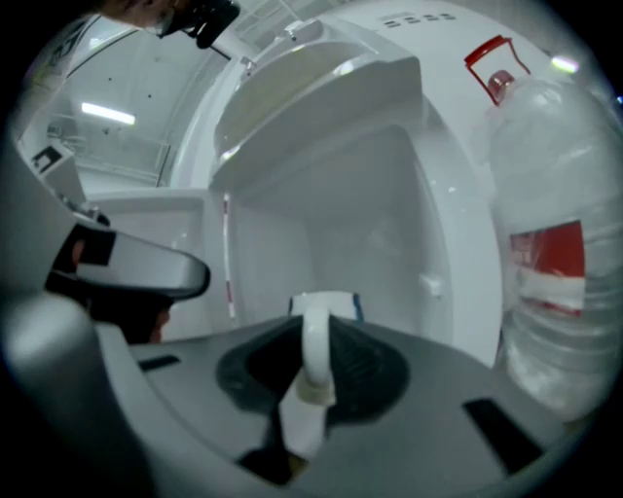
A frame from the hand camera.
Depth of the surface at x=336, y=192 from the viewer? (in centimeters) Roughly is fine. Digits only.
21
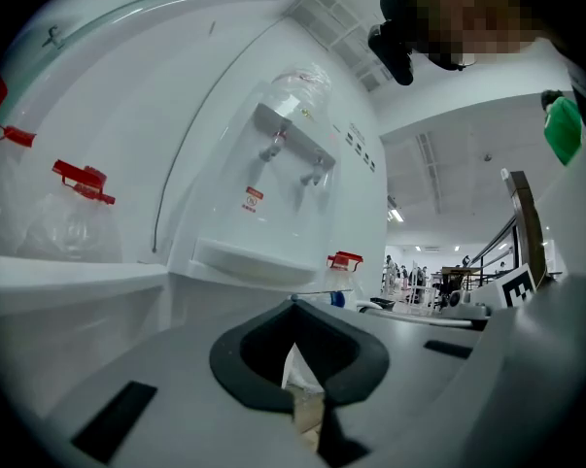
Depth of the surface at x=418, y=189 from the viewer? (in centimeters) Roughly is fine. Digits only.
372
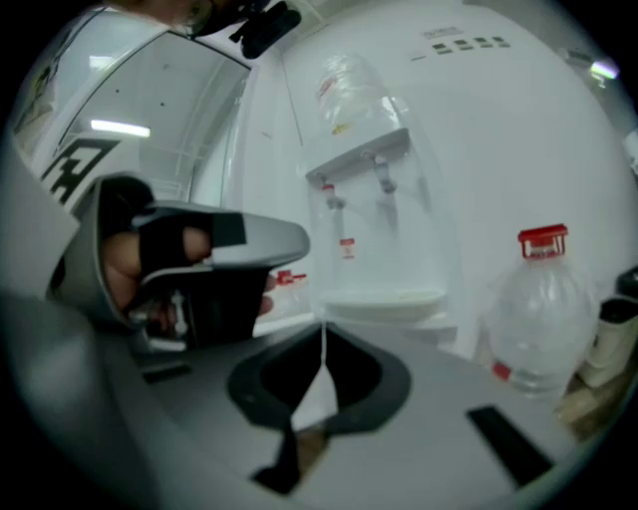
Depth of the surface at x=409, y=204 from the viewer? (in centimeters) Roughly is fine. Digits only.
23
